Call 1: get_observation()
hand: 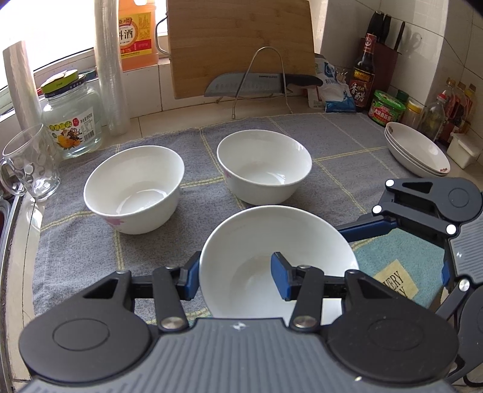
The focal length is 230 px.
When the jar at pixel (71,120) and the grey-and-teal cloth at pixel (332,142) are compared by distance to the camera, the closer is the jar.
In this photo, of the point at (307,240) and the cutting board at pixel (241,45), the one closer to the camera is the point at (307,240).
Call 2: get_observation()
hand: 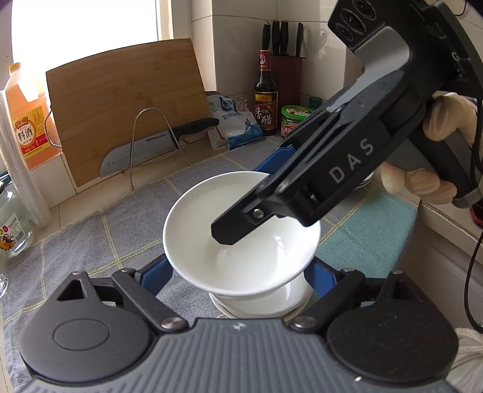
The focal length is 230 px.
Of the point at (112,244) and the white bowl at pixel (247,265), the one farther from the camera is the point at (112,244).
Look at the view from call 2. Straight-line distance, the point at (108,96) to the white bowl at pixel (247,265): 419 mm.
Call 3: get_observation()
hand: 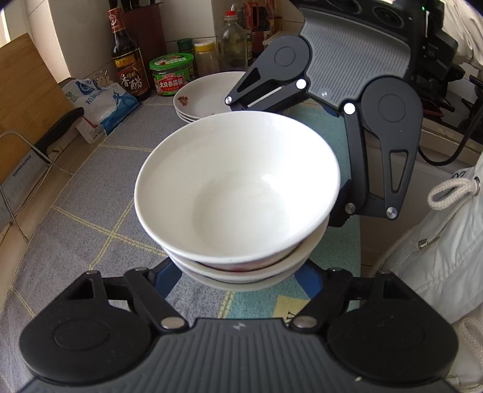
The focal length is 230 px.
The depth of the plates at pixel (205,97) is 387 mm.
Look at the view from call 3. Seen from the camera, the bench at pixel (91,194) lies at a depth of 281 mm.
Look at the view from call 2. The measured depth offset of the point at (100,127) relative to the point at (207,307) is 121 mm.
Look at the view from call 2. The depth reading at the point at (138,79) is 391 mm.
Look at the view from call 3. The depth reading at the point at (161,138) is 345 mm.
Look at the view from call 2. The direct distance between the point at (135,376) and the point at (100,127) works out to 454 mm.
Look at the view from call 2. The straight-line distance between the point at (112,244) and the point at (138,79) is 335 mm.
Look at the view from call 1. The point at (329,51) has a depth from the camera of 508 mm.
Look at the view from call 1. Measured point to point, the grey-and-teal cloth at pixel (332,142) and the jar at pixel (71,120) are 467 mm apart.
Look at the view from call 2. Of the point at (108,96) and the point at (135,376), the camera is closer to the point at (135,376).
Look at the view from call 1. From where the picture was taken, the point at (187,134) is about 367 mm away.
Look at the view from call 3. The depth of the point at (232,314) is 180 mm.
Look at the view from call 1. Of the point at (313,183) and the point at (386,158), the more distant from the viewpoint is the point at (386,158).
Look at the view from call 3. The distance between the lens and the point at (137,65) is 392 mm.
